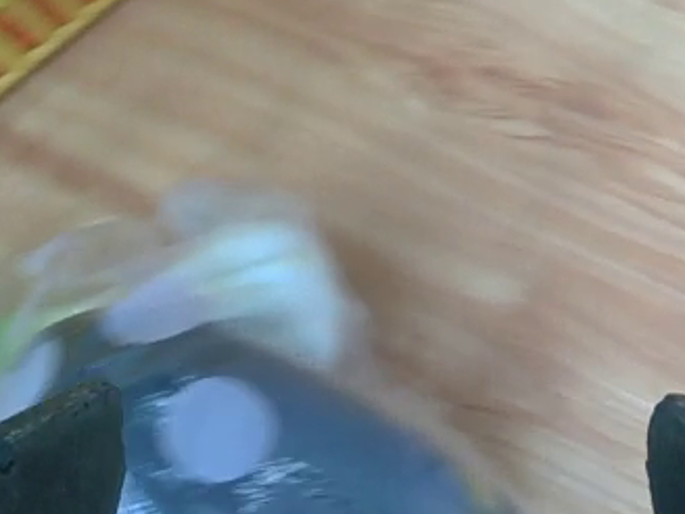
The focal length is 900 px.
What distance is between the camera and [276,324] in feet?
0.919

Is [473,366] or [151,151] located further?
[151,151]

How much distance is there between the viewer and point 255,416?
0.735 feet

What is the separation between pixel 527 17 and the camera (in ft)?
1.195

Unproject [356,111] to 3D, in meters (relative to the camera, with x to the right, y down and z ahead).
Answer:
(0.006, -0.058, 0.365)

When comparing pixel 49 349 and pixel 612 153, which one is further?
pixel 612 153

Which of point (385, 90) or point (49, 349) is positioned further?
point (385, 90)

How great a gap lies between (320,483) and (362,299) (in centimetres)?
13.6

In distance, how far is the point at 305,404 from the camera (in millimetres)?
233

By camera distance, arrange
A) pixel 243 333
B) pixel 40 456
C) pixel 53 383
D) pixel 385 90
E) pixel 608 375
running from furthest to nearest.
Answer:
pixel 385 90, pixel 608 375, pixel 243 333, pixel 53 383, pixel 40 456

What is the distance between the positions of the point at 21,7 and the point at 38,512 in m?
0.256

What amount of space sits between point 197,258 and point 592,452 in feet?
0.542

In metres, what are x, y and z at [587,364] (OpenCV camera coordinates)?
(0.095, 0.041, 0.337)

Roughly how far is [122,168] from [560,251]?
17.8 cm

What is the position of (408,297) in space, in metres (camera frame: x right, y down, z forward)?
(0.026, 0.016, 0.349)

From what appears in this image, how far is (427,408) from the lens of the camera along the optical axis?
1.119 feet

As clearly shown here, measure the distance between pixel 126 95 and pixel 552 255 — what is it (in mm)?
184

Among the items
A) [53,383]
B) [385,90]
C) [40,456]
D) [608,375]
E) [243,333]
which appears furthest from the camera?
[385,90]

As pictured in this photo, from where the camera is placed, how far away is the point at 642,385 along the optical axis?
0.334 meters

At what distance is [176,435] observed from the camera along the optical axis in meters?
0.218

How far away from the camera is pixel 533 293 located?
1.130ft

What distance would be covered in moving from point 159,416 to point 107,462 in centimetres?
7.6

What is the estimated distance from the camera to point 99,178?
371mm
